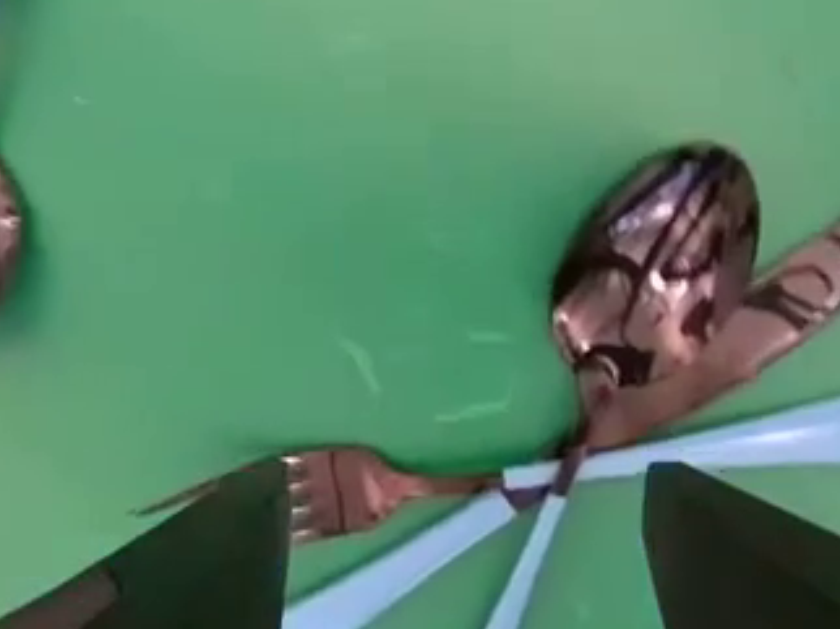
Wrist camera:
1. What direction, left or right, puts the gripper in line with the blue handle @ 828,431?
right
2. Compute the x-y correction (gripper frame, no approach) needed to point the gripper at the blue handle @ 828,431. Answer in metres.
0.095 right, then 0.036 down
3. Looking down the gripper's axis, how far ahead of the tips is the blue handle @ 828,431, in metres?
0.086
